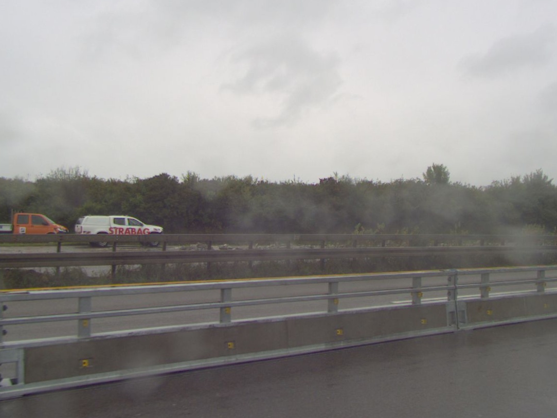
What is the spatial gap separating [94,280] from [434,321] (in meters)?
8.02

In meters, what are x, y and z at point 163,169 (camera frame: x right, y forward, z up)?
(-10.32, 44.70, 3.38)

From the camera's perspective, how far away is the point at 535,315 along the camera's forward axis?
8.62 meters

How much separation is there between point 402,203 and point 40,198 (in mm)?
34794

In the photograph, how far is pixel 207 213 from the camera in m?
46.4

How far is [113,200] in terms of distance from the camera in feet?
139

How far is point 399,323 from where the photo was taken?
6.93m

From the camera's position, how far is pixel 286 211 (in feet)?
154

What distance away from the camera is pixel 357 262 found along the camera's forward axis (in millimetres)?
17035

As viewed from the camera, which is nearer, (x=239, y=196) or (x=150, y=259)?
(x=150, y=259)

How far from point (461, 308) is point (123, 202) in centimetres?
3767

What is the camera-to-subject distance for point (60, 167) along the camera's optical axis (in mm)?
44524

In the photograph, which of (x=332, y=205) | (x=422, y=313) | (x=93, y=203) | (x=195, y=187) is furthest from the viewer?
(x=332, y=205)

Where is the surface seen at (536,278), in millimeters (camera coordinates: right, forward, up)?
(4263, 8759, -1110)

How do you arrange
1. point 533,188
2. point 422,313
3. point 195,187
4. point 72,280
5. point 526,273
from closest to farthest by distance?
1. point 422,313
2. point 526,273
3. point 72,280
4. point 195,187
5. point 533,188

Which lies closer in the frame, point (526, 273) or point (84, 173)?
point (526, 273)

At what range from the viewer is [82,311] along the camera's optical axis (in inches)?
305

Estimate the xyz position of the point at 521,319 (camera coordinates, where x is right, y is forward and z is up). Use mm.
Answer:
(3902, 8493, -1726)

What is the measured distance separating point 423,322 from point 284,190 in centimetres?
4104

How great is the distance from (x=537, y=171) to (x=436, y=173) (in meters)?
18.2

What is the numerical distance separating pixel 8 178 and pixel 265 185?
2307 centimetres

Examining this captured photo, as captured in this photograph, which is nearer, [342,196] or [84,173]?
[84,173]

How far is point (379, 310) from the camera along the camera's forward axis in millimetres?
6635
